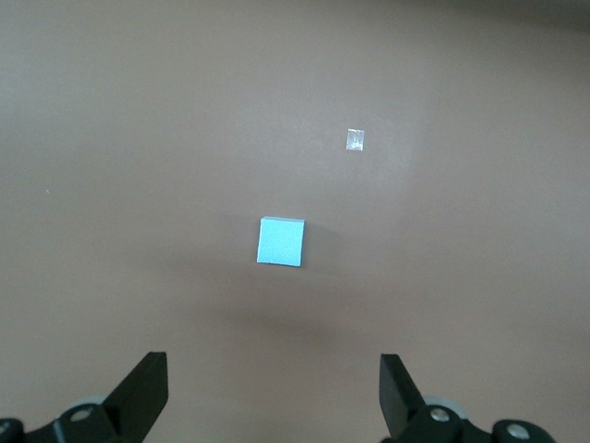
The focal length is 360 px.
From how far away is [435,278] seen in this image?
542 millimetres

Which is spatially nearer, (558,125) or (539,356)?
(558,125)

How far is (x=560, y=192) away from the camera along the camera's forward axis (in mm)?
521

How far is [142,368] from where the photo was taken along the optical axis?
0.437ft

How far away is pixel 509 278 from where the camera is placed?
0.538 meters

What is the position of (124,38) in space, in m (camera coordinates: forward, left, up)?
(0.519, 0.246, 0.263)

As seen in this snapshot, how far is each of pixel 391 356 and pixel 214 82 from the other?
482mm

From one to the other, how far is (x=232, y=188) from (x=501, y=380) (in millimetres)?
511

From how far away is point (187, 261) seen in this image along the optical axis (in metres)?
0.551

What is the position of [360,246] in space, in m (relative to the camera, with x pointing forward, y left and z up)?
(0.540, -0.098, -0.037)

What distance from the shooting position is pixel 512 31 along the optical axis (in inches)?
19.68

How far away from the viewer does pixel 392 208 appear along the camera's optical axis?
1.747ft

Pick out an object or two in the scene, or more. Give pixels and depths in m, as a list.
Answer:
- blue block (281, 242): 0.495 m

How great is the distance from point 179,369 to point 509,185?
1.896 ft

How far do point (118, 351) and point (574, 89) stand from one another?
78.5cm

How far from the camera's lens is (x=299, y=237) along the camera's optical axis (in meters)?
0.495

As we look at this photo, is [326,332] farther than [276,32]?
Yes
